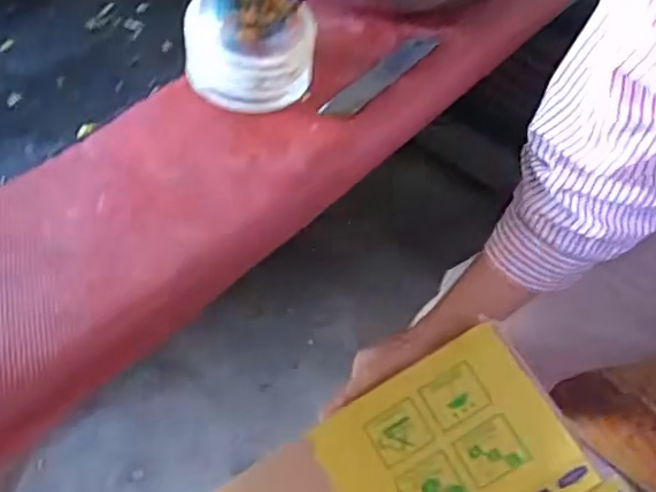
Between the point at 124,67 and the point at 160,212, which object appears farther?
the point at 124,67

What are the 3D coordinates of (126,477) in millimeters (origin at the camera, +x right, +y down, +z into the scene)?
(-274, 316, 900)

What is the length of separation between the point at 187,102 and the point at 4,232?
12.3 cm

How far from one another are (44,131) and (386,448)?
0.28 meters

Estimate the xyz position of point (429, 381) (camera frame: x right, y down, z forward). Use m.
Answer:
(0.067, 0.089, 0.438)

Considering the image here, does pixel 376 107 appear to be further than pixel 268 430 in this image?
No

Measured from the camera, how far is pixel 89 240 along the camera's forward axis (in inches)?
12.57

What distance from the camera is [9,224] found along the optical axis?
0.32 metres

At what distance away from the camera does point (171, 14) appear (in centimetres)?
42.3

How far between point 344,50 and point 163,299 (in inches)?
7.98

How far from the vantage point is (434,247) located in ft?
3.60

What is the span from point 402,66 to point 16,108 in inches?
8.97

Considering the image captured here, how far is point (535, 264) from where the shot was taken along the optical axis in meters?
0.46

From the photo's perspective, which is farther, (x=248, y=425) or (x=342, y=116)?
(x=248, y=425)

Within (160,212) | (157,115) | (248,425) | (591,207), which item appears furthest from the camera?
(248,425)

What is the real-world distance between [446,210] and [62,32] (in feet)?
2.50

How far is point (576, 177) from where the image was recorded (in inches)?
16.19

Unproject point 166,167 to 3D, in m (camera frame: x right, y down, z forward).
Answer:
(-0.086, -0.042, 0.350)

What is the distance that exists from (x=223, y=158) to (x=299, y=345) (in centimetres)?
71.8

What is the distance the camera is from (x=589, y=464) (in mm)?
390

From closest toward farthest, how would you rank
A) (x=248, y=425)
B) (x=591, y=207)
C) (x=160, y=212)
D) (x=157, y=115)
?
(x=160, y=212) < (x=157, y=115) < (x=591, y=207) < (x=248, y=425)

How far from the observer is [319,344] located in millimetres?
1056

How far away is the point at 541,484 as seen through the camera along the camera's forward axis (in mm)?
394
